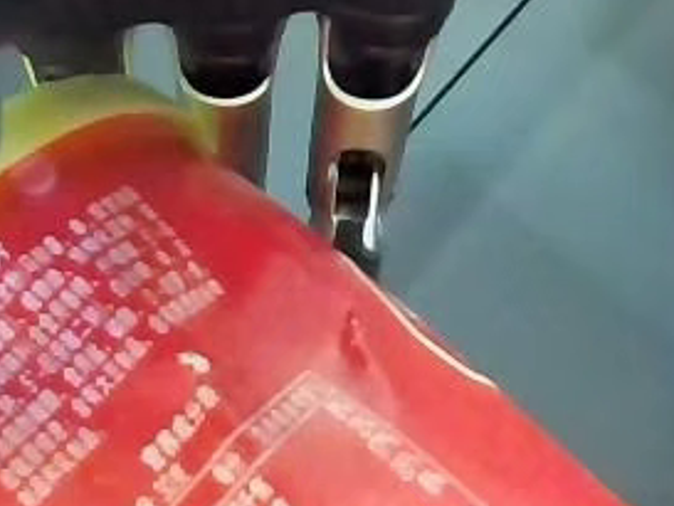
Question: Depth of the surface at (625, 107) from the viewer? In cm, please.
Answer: Roughly 31.0 cm from the viewpoint.

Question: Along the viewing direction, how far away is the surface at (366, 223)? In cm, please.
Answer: It's about 13.6 cm away.

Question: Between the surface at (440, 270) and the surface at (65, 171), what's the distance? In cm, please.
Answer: Straight line: 21.0 cm.

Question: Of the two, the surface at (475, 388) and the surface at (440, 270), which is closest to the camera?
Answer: That would be the surface at (475, 388).

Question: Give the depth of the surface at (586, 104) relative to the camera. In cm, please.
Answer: Maybe 31.1 cm.

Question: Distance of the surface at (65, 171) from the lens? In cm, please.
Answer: The depth is 10.3 cm.

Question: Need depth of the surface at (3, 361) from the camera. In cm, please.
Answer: About 9.1 cm.

